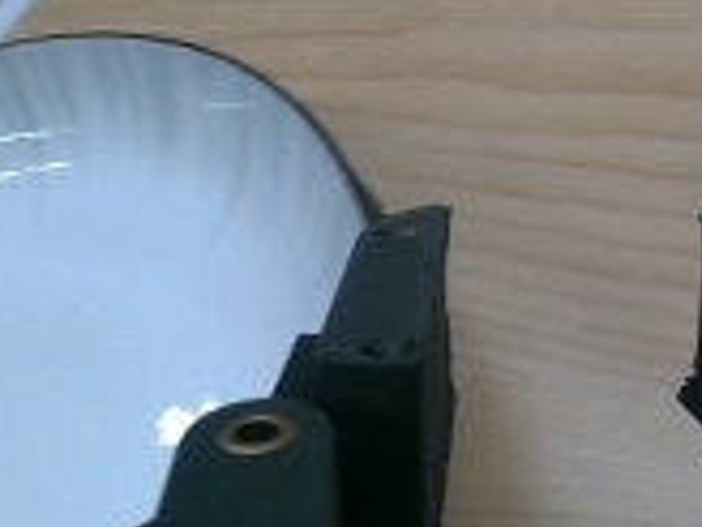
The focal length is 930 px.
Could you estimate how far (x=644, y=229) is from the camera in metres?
0.171

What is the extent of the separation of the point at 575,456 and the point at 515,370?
2.0cm

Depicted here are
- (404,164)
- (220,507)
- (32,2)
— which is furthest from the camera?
(32,2)

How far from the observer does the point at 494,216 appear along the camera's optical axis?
0.187m

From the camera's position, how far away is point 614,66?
0.196m

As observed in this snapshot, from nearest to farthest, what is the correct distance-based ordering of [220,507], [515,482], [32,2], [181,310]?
[220,507] < [515,482] < [181,310] < [32,2]

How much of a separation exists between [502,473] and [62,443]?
0.080 metres

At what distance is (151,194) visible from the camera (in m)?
0.192

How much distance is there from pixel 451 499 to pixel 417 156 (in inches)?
3.12

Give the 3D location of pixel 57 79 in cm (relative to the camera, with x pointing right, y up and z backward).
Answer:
(-5.7, 3.7, -19.6)

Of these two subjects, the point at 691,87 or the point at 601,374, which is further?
the point at 691,87

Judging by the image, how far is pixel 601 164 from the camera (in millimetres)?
183

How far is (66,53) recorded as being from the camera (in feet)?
0.638

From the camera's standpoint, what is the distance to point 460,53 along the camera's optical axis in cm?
21.8

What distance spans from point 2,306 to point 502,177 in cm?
10.4

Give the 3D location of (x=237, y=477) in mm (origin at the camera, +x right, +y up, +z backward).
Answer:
(-8, -15, -68)

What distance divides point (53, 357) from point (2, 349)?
0.013m

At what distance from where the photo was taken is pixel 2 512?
0.175m

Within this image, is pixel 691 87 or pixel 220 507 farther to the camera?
pixel 691 87

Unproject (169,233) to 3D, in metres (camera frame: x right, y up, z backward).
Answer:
(-0.034, 0.006, -0.189)

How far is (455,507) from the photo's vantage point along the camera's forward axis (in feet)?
0.516

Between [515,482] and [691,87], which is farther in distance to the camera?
[691,87]
